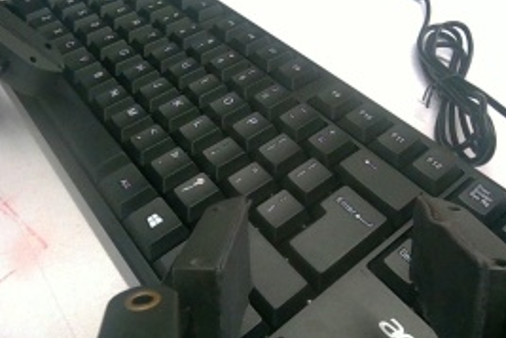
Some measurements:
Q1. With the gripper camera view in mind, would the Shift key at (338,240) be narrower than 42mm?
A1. yes

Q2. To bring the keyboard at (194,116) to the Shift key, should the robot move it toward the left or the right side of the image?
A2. right

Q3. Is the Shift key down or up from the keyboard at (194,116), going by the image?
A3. down

